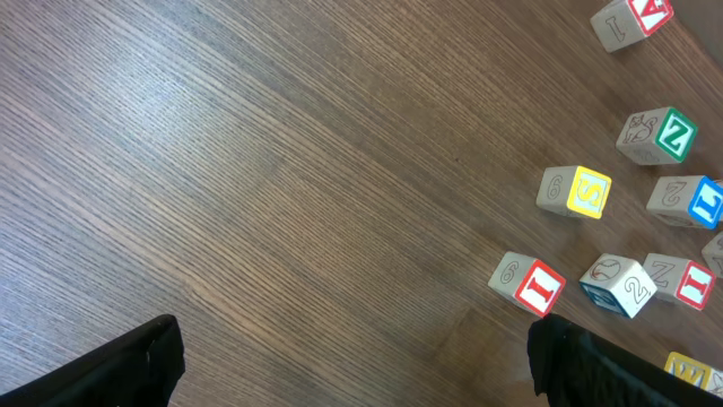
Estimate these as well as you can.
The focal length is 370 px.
Input: find the forward offset of the cube at pixel <616, 283> from the fingertips along the approach axis
Answer in cm. Answer in a sentence.
Output: The cube at pixel <616, 283> is 13.3 centimetres ahead.
Input: how far left or right do the fingers have to go to be in line with the cube at pixel <616, 283>
Answer in cm. Answer in a sentence.
Output: It's 17.7 centimetres to the right.
